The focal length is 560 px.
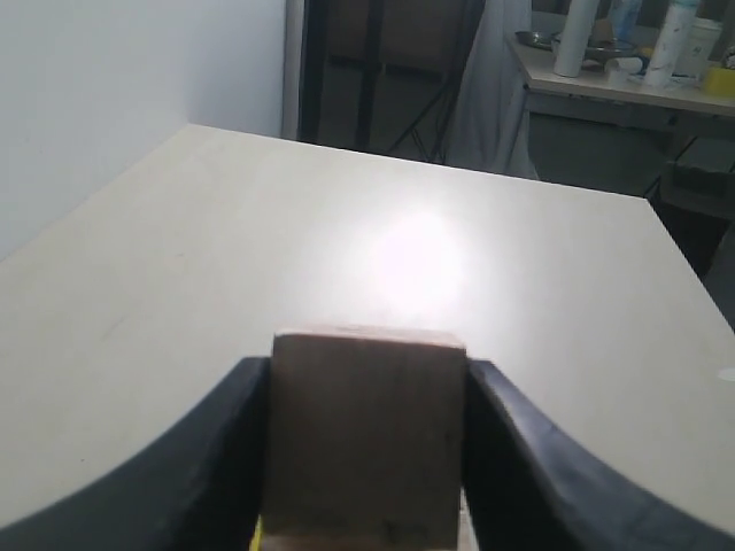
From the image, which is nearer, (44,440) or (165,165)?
(44,440)

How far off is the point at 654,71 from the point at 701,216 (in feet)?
2.364

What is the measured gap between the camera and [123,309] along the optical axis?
48.5 cm

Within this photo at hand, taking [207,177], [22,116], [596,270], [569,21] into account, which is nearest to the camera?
[22,116]

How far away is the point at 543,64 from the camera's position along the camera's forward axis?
5.369 ft

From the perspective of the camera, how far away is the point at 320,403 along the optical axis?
0.109 m

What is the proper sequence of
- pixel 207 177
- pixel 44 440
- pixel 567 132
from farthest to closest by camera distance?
pixel 567 132 > pixel 207 177 > pixel 44 440

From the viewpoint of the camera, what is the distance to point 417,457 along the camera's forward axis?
10.8 cm

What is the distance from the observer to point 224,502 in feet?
0.277

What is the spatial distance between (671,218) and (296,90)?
4.765 feet

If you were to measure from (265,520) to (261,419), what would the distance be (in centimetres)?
1.9

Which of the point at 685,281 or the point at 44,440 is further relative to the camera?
the point at 685,281

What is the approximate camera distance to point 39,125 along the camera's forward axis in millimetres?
544

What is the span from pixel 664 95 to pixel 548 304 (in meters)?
1.177

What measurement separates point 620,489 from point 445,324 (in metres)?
0.454

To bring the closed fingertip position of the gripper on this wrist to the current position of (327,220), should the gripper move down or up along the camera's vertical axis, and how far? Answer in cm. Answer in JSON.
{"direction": "up", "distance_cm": 6.6}

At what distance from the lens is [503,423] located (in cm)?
9.0

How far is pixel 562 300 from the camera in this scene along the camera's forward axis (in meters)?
0.584

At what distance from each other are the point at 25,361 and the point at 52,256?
0.143m

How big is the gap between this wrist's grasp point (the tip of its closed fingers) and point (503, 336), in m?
0.422

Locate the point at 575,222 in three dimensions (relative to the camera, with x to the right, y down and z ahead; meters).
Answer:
(0.277, -0.037, 0.748)

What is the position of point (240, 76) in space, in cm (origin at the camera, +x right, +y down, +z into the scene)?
(-24.1, -33.6, 109.9)

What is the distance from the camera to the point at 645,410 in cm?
46.2

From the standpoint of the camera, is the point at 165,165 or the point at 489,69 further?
the point at 489,69

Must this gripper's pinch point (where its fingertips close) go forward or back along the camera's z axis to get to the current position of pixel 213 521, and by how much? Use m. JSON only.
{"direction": "back", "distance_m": 0.041}

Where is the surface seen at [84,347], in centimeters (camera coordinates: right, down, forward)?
(-21.8, 7.5, 44.2)

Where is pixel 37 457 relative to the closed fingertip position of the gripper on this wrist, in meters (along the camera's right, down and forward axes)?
(-0.206, 0.098, 0.236)
